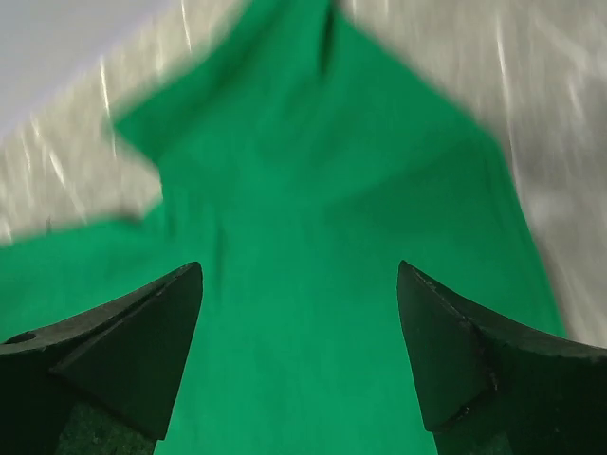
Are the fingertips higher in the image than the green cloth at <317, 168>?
no
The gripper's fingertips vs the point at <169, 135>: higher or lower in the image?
lower
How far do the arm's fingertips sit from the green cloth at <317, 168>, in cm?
8.9
